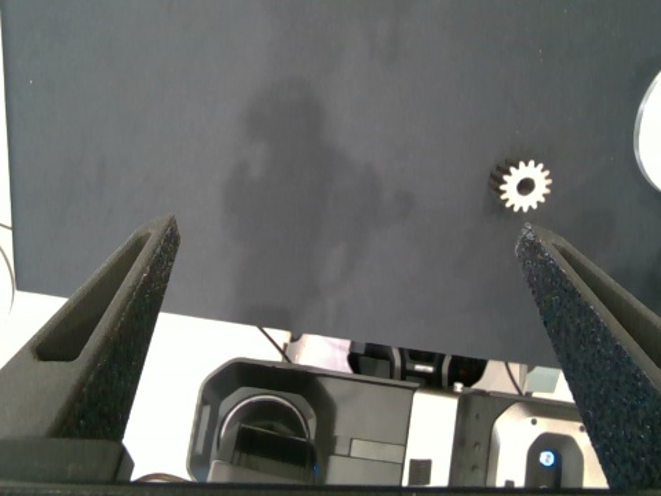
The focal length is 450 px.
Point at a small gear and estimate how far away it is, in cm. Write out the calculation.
Position in the image: (521, 181)
Endpoints: (490, 186), (547, 186)
Apparent size = 547 − 490 = 57 px
Physical size ≈ 4.4 cm
Depth = focal length × physical size ÷ apparent size = 450 × 4.4 ÷ 57 = 34.7 cm
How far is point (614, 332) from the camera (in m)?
0.083
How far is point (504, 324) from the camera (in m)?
0.424
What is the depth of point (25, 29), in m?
0.338
